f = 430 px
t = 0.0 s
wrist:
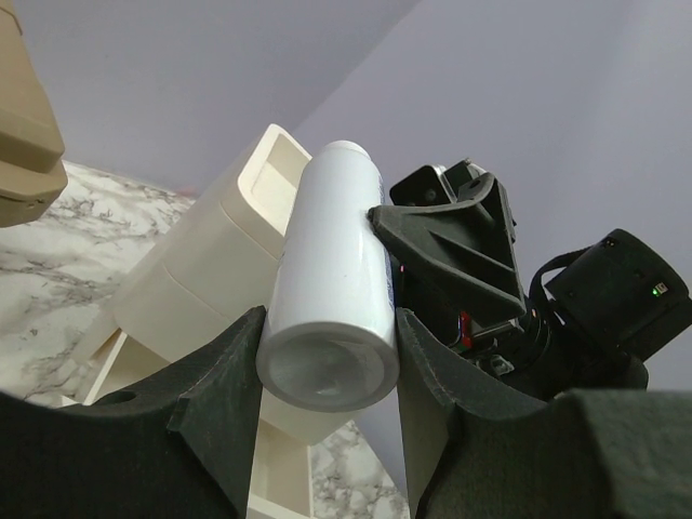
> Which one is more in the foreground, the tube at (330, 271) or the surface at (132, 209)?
The tube at (330, 271)
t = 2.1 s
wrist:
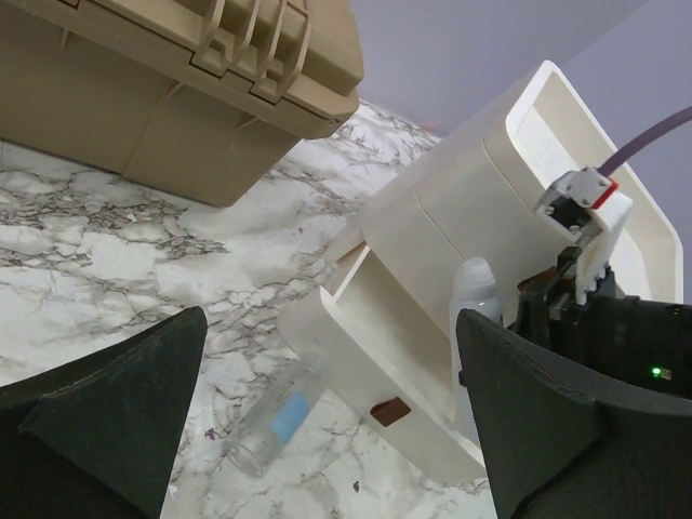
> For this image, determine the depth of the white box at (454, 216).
38.0 cm
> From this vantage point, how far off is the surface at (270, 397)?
35.5 cm
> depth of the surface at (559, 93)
45.3 cm
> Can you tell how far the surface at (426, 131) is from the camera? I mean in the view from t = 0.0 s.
76.7 cm
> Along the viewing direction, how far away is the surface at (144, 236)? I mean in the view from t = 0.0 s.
64.0 cm
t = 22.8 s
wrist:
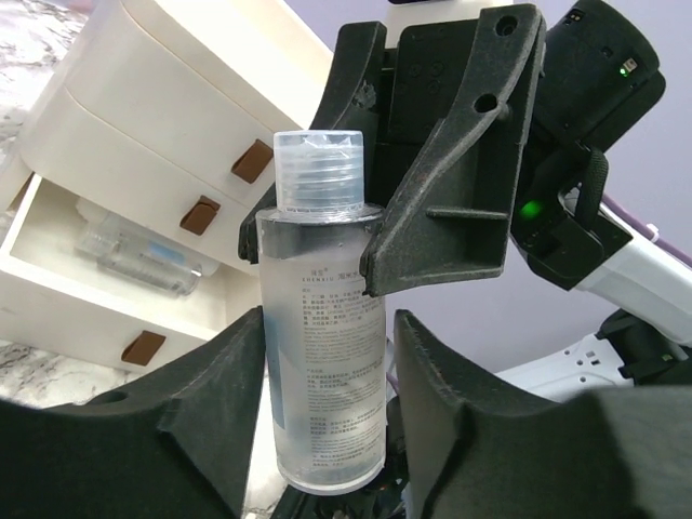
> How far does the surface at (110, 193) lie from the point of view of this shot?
36.0 cm
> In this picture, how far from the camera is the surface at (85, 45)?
30.6 cm
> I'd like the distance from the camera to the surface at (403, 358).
11.9 cm
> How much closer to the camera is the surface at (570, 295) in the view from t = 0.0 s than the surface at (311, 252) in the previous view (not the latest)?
23.0 cm
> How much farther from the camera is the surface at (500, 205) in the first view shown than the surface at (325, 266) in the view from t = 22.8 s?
11.2 cm
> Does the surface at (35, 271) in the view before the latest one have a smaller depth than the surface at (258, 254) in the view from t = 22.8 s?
No
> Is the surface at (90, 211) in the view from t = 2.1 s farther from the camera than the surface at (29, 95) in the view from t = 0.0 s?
Yes
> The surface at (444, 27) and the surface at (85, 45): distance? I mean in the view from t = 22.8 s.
27.3 cm
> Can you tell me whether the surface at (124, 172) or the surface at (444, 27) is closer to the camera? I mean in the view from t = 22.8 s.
The surface at (444, 27)
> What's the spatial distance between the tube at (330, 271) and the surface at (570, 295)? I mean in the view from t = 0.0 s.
19.5 cm
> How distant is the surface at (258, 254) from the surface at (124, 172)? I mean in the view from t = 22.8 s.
27.9 cm
